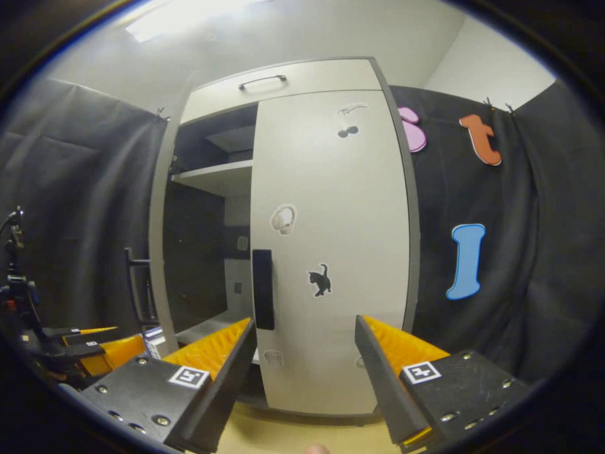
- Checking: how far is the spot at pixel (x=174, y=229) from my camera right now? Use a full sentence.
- The depth of the spot at pixel (x=174, y=229) is 46.6cm.
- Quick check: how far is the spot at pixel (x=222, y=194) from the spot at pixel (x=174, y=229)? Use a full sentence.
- distance from the spot at pixel (x=222, y=194) to the spot at pixel (x=174, y=229) is roughly 23.7cm
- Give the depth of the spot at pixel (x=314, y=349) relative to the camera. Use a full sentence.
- The distance from the camera to the spot at pixel (x=314, y=349) is 33.1cm.
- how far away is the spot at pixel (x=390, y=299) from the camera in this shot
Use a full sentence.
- The distance between the lens and the spot at pixel (x=390, y=299) is 30.8cm.
